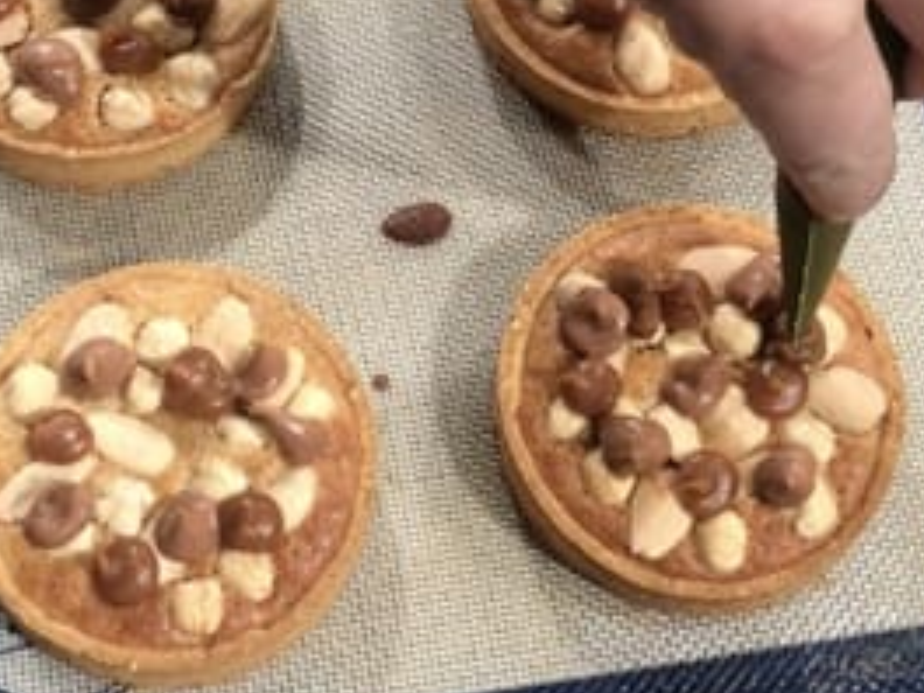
Width across the tart located at (166, 474), please. Give it in cm. ~8.1 centimetres
How far away from the viewer does the tart located at (166, 474) sit (cm)? ~61.6 centimetres
